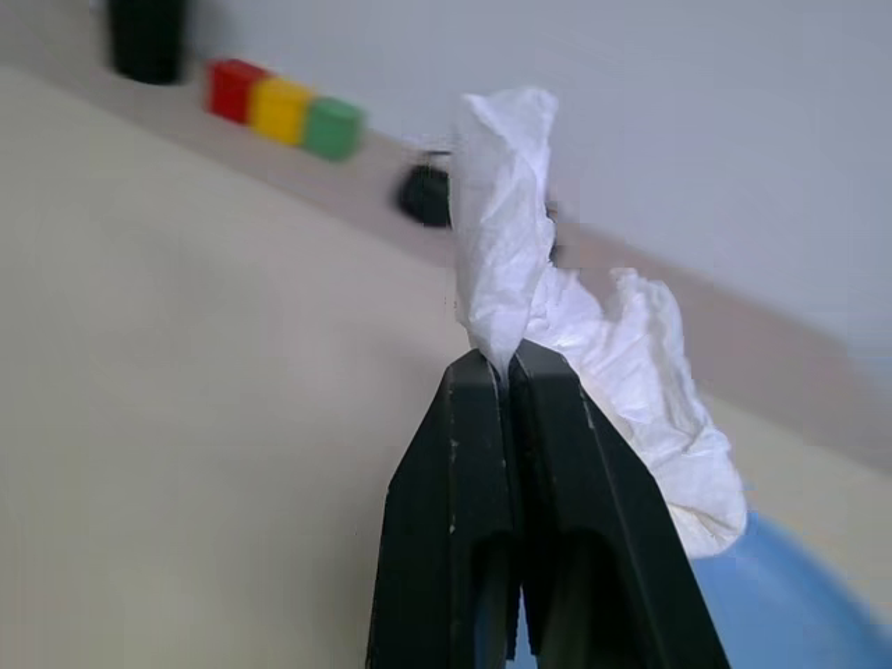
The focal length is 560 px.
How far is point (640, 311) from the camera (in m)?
0.14
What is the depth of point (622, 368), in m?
0.13
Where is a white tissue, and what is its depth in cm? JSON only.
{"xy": [623, 349], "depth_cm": 13.6}
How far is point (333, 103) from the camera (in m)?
0.49
